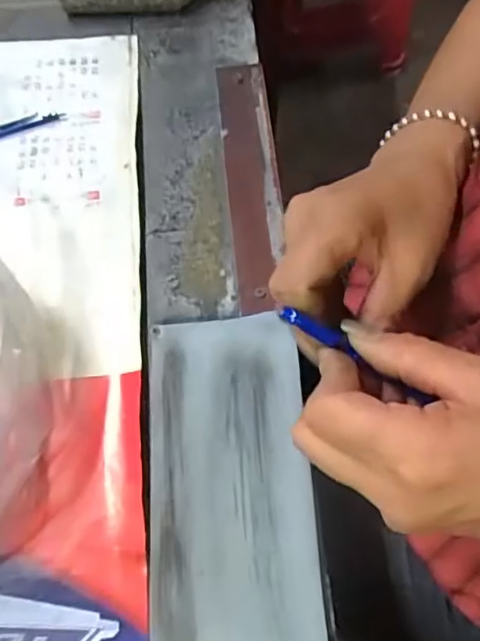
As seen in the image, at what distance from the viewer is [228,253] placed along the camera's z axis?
40.4cm

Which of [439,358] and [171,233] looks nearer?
[439,358]

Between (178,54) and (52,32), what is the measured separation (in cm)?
10.8

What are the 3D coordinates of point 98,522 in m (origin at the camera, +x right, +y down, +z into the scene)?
(-0.082, 0.115, 0.352)

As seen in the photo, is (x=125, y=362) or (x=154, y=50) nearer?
(x=125, y=362)

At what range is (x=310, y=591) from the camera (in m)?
0.34

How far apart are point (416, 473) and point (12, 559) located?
248 mm

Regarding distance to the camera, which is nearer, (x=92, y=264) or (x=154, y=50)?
(x=92, y=264)

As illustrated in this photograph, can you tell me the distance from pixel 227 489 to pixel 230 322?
10.0 centimetres

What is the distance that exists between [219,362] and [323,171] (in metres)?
1.13

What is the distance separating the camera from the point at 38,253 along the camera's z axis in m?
0.41

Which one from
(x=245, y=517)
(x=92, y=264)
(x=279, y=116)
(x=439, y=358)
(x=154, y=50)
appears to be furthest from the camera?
(x=279, y=116)

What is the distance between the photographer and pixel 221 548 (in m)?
0.34

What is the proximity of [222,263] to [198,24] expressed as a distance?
8.59 inches

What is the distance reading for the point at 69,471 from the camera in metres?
0.36

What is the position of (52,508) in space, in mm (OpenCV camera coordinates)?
(-110, 109, 357)

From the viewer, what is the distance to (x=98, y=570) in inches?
13.53

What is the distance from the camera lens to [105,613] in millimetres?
338

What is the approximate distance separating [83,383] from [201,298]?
0.304 ft

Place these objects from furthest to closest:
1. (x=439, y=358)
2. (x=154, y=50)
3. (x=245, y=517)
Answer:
(x=154, y=50) → (x=245, y=517) → (x=439, y=358)

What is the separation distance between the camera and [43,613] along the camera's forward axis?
34.0 cm

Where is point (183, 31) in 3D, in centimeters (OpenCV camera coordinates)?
(-4.7, -24.0, 46.9)

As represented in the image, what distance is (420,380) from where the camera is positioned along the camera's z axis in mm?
236
